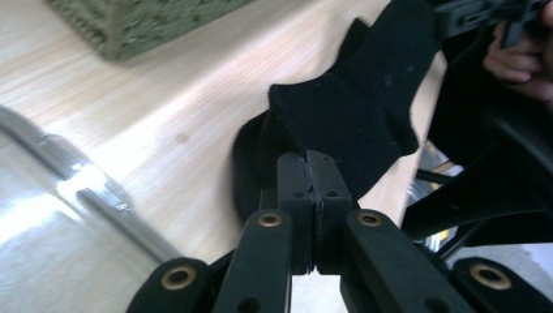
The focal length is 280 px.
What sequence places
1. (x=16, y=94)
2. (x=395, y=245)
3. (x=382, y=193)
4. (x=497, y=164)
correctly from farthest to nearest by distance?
(x=497, y=164)
(x=382, y=193)
(x=16, y=94)
(x=395, y=245)

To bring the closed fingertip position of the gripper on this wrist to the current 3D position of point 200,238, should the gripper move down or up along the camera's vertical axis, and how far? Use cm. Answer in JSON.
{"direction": "down", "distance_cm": 3.1}

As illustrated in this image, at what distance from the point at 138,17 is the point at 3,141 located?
73 mm

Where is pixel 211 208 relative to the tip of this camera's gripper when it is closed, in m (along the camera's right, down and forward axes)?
(-0.042, 0.018, 0.027)

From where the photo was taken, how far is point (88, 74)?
5.19 inches

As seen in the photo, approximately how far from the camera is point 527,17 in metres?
0.24

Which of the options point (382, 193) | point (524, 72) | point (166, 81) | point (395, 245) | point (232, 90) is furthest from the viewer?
point (524, 72)

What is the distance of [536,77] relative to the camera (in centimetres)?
30.0

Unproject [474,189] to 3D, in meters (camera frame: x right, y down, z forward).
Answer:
(0.270, 0.045, 0.384)

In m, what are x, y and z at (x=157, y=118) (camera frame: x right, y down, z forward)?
(-0.061, -0.019, 0.143)

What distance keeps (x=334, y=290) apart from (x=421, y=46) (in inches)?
8.70

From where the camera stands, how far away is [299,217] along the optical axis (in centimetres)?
7.9

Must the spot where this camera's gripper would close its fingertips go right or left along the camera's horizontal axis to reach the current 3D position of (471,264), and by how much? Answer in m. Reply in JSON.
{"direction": "right", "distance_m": 0.029}

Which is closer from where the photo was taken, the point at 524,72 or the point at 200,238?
the point at 200,238

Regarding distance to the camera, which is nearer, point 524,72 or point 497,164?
point 524,72

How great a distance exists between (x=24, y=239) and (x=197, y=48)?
0.13m

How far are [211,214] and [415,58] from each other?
22.6 cm

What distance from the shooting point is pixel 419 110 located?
0.30 m

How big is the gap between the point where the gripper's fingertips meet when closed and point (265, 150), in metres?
0.03

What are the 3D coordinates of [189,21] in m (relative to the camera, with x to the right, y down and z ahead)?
(-0.051, -0.079, 0.164)

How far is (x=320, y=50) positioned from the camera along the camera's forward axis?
0.797 feet

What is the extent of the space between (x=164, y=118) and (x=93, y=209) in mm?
54

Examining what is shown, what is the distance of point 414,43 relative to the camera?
0.25 m

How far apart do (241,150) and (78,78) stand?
0.277 ft

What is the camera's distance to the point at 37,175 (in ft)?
0.35

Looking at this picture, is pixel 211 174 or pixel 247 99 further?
pixel 247 99

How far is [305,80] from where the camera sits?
217 millimetres
